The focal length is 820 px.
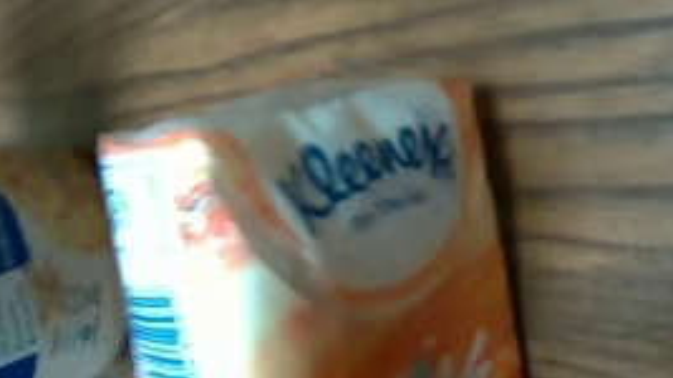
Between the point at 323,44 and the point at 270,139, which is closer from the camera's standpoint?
the point at 270,139

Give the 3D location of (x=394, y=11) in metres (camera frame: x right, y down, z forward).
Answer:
(0.010, -0.029, 0.134)

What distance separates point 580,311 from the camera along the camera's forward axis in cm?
11.6

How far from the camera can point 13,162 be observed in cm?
20.4

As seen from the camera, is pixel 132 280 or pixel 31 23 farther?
pixel 31 23

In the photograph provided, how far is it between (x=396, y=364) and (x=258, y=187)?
0.097 feet

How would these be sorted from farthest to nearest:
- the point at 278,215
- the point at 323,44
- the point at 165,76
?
the point at 165,76 > the point at 323,44 > the point at 278,215

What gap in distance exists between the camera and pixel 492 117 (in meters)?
0.123

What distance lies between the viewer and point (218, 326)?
0.308 feet

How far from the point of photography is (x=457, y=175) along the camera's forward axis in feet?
0.372

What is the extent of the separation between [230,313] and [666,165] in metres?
0.058

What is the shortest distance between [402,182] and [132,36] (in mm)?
111

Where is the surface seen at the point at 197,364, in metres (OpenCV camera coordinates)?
(-0.016, 0.020, 0.096)

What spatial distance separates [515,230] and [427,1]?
3.9 centimetres

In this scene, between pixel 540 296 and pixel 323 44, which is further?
pixel 323 44

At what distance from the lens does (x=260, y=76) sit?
0.163m

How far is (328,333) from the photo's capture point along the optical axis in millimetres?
97

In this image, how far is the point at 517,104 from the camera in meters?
0.119

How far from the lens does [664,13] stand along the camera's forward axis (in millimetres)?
101

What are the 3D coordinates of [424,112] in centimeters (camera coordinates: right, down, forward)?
(1.2, -1.1, 11.2)

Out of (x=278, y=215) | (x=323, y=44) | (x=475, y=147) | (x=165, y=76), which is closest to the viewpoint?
(x=278, y=215)

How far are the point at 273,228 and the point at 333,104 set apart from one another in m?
0.020

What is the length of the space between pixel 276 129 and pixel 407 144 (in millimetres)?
19
